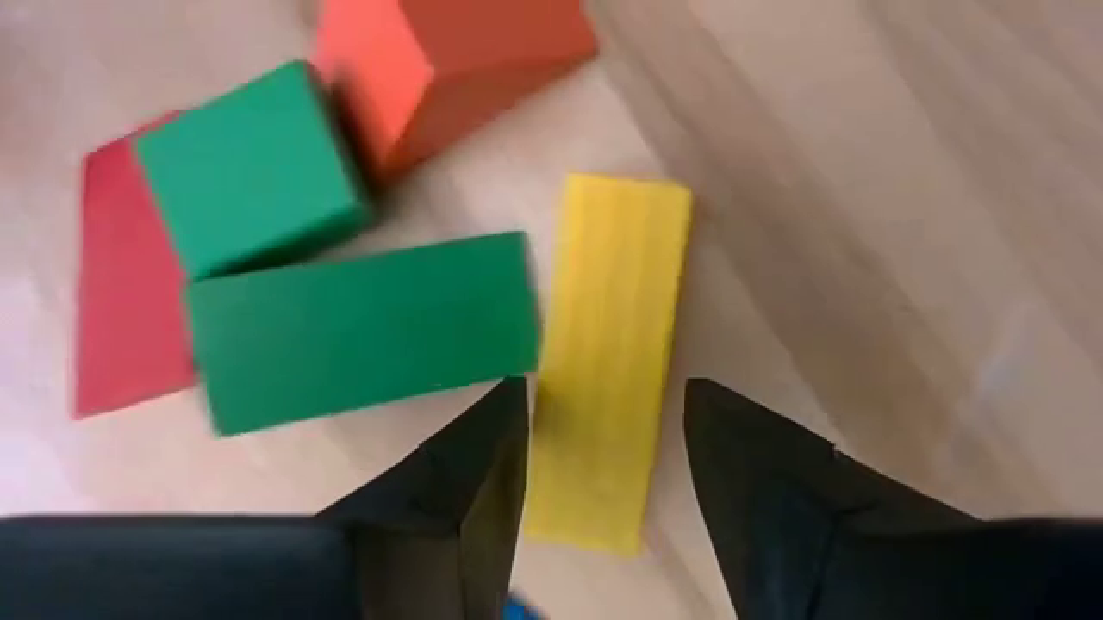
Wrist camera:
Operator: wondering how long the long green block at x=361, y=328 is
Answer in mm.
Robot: Maybe 64 millimeters.
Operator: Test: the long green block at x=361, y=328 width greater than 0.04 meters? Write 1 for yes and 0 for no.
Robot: 0
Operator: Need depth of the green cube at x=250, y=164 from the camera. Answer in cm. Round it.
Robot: Roughly 10 centimeters.
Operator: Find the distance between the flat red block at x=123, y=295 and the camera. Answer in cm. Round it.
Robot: Depth: 11 centimeters.
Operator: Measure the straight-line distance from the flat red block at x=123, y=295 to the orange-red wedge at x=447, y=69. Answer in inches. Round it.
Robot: They're about 3 inches apart.
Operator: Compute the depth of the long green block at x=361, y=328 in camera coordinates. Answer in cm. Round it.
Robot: It's about 11 centimeters away.
